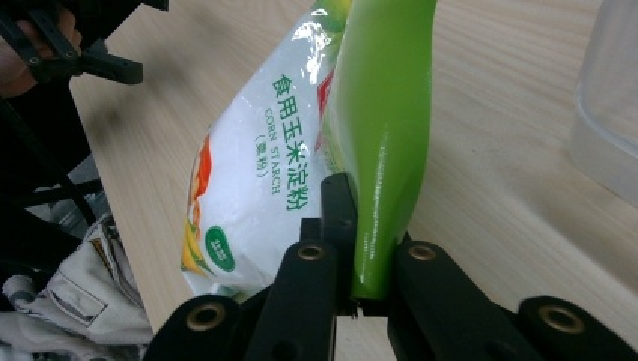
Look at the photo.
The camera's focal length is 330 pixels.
The estimated depth of the bag at pixel (379, 136) from the camera is 0.080 m.
The camera sees pixel (506, 215) at a depth of 0.172 m.
Of the two, pixel (74, 274) and pixel (54, 69), the one nearest the camera is pixel (54, 69).
By my estimate, pixel (485, 36) is 0.217 m from the camera.
From where the picture was taken, pixel (152, 21) is about 0.420 m away.
In this image, pixel (119, 94) is behind pixel (628, 188) by roughly 0.243 m.
